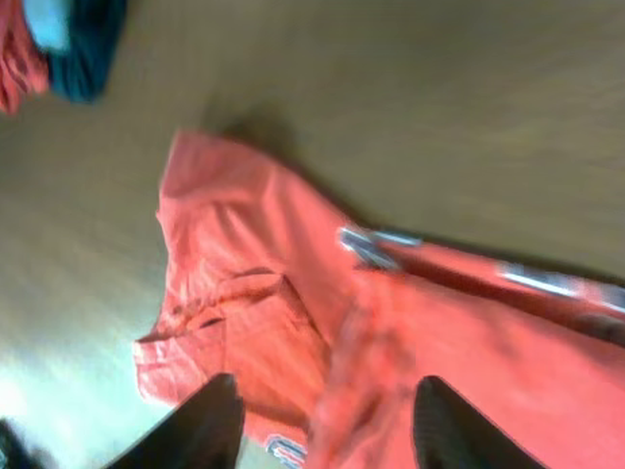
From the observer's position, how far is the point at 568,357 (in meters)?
0.183

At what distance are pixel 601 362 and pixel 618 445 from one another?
32 millimetres

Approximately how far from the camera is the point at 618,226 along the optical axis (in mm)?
199

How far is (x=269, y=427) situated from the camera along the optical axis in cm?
29.7

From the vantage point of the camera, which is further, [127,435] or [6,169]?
[6,169]

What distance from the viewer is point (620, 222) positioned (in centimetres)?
19.9

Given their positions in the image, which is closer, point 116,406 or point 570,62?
point 570,62

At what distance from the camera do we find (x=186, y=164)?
1.043ft

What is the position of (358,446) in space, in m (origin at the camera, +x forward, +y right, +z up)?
(0.233, 0.025, -0.114)

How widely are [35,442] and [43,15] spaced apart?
1.661 ft

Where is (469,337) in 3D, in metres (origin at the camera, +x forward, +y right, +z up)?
(0.212, 0.077, -0.050)

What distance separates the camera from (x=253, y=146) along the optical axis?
345mm

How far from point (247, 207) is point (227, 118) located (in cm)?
9.5

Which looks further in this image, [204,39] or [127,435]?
[127,435]

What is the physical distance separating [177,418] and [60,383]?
0.557 m

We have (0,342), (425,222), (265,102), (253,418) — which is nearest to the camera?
(425,222)

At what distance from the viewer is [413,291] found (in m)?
0.234

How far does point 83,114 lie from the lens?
51.5cm

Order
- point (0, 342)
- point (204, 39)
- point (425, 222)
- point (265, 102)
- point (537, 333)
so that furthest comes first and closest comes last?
point (0, 342) → point (204, 39) → point (265, 102) → point (425, 222) → point (537, 333)

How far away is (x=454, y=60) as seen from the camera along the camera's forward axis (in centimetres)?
24.9

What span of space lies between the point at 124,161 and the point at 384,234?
12.32 inches

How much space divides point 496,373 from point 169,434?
0.577 ft

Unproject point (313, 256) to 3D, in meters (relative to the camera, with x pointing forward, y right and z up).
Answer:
(0.286, 0.001, -0.014)
